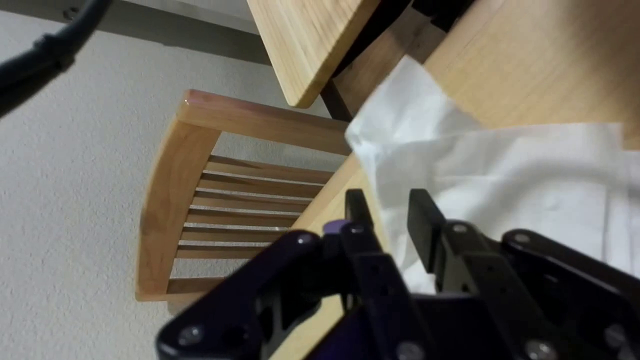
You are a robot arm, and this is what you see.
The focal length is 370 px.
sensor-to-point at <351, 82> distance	1.577 m
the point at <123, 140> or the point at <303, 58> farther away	the point at <123, 140>
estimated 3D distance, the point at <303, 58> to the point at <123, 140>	0.731 m
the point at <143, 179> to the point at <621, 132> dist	0.925 m
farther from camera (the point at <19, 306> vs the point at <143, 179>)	the point at <143, 179>
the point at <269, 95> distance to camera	1.316 m
